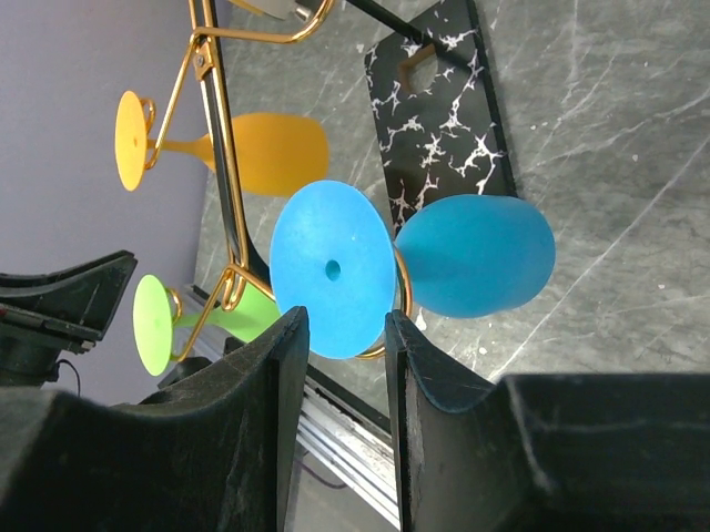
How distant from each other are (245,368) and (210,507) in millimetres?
30

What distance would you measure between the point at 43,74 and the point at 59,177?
0.15 m

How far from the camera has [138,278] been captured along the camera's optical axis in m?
0.80

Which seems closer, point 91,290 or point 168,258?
point 91,290

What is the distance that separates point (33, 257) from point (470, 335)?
0.66 m

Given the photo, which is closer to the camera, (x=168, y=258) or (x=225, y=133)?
(x=225, y=133)

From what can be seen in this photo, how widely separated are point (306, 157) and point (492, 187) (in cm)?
17.9

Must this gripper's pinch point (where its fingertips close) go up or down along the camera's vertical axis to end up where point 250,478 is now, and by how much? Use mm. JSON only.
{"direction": "down", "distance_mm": 24}

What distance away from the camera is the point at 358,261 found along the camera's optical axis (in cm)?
17.4

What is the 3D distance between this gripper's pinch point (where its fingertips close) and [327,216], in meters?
0.05

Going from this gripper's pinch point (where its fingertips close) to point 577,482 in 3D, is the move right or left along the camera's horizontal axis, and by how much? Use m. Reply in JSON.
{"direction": "right", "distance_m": 0.018}

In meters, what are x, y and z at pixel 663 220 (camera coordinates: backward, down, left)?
(-0.347, -0.035, -0.242)

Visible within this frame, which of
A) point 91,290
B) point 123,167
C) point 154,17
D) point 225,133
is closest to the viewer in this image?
point 225,133

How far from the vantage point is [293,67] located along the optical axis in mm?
634

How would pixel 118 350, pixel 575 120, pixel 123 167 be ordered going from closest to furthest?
pixel 123 167, pixel 575 120, pixel 118 350

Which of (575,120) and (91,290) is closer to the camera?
(575,120)

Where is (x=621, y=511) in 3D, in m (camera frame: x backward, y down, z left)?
(-0.029, 0.017, -0.017)

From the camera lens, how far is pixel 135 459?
48 millimetres

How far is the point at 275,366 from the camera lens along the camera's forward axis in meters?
0.10

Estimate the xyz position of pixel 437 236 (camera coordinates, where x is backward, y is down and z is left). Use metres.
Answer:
(-0.228, -0.014, -0.039)

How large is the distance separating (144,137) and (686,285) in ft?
1.41

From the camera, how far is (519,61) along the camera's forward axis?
1.376ft

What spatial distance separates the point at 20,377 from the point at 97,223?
0.39 metres

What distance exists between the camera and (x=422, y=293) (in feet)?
0.76

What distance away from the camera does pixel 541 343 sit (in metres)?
0.41

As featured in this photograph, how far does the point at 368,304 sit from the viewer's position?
0.17 metres

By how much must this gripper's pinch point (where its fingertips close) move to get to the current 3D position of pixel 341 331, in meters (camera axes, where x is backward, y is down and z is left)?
(-0.032, 0.012, 0.006)
